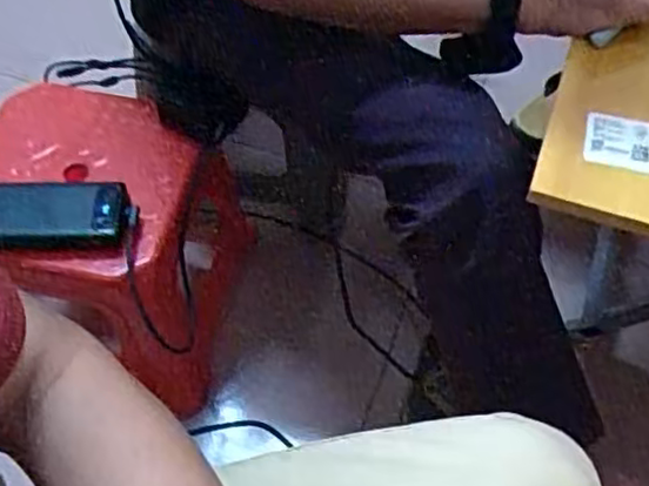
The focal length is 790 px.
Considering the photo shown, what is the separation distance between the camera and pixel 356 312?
3.424ft

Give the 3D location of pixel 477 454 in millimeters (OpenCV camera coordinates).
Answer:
(92, 127, 472)

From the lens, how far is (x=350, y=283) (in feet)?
3.398

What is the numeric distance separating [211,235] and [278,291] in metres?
0.119

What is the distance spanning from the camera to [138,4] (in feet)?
2.672

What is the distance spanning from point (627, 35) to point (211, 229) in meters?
0.600

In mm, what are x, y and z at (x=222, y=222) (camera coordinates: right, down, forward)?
(-136, -28, 1059)

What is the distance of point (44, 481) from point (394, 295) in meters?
0.659

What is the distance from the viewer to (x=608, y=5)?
631 millimetres

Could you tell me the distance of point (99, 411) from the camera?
1.291 feet

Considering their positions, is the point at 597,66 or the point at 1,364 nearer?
the point at 1,364

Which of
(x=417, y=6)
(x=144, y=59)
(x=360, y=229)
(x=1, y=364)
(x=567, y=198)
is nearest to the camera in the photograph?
(x=1, y=364)

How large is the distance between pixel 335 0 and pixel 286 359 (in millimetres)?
572

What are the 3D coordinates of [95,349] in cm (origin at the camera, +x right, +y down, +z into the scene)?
(-12.2, 5.7, 42.3)

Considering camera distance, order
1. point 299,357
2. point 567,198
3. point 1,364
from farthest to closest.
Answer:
point 299,357, point 567,198, point 1,364

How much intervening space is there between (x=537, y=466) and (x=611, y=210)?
19.6 cm

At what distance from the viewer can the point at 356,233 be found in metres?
0.992

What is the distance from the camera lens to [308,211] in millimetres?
1005

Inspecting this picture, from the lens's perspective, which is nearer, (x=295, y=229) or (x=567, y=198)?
(x=567, y=198)

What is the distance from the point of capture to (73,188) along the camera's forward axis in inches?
31.11

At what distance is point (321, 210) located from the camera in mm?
994

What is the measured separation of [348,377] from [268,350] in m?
0.121

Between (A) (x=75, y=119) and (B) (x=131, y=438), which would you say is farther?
(A) (x=75, y=119)
